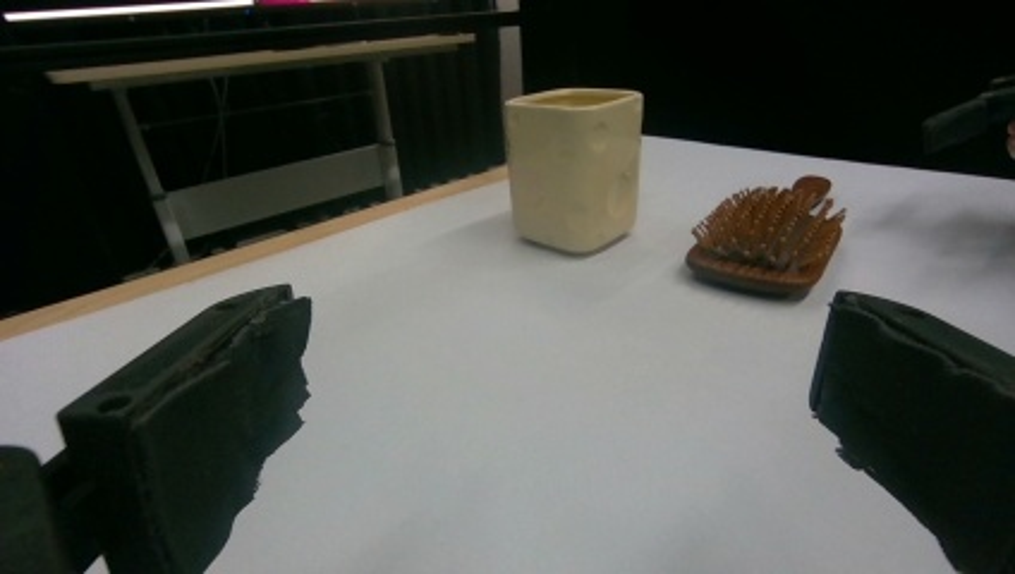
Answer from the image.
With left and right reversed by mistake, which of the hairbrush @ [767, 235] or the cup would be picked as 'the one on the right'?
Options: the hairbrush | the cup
the cup
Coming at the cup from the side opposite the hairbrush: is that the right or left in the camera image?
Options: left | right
left
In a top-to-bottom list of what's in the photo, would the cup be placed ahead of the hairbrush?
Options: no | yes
yes
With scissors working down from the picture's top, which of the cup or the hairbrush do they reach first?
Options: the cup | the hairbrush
the cup
